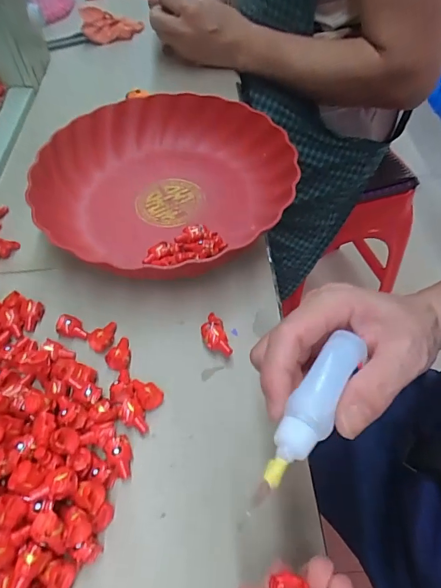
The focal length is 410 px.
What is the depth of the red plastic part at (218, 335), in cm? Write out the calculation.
Edge pixels: (210, 312), (227, 358)
Actual size: about 3.8 cm
Size in pixels = sqrt((227 - 210)^2 + (358 - 312)^2) = 49 px
Depth = focal length * actual size / size in pixels = 410 * 3.8 / 49 = 31.8 cm
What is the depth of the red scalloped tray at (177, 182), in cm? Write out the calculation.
Edge pixels: (26, 185), (296, 185)
Actual size: about 26.4 cm
Size in pixels = 296 - 26 = 270 px
Depth = focal length * actual size / size in pixels = 410 * 26.4 / 270 = 40.1 cm
